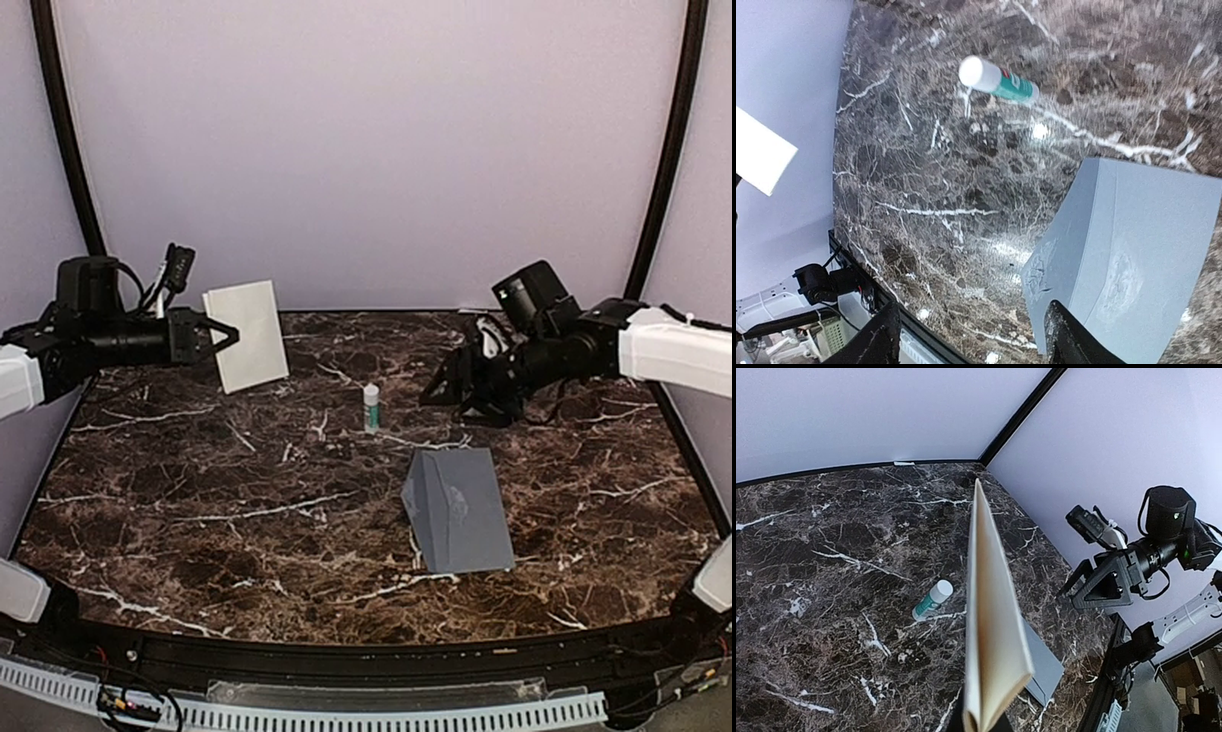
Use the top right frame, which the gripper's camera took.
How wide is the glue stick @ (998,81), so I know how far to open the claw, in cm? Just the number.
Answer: 2.2
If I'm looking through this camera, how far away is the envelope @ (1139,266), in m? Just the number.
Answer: 0.185
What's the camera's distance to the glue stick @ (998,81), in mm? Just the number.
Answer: 189
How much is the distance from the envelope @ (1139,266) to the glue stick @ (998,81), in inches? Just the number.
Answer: 7.6
